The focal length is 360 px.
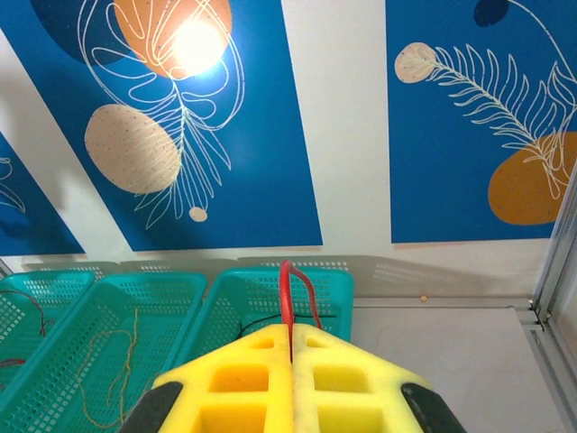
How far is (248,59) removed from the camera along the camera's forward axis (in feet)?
1.581

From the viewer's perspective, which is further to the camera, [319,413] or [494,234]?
[494,234]

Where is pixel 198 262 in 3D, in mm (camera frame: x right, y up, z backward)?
(-187, -97, -754)

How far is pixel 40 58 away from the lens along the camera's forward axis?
1.738 feet

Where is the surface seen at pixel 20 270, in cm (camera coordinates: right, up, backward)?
(-67.0, -13.5, -88.1)

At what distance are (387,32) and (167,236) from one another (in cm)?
53.9

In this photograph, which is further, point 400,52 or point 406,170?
point 406,170

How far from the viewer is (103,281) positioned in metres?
0.739

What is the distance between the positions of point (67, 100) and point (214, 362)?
63.8 cm

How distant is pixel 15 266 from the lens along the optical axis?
2.874 ft

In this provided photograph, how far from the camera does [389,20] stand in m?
0.426

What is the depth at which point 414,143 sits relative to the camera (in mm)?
516

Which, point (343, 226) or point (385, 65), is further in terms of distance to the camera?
point (343, 226)

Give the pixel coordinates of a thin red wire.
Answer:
(286, 288)

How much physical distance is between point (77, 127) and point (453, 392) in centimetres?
74.1

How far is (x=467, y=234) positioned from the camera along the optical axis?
1.961 feet

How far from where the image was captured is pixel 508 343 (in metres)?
0.580

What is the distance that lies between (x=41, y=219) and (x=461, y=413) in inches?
33.98
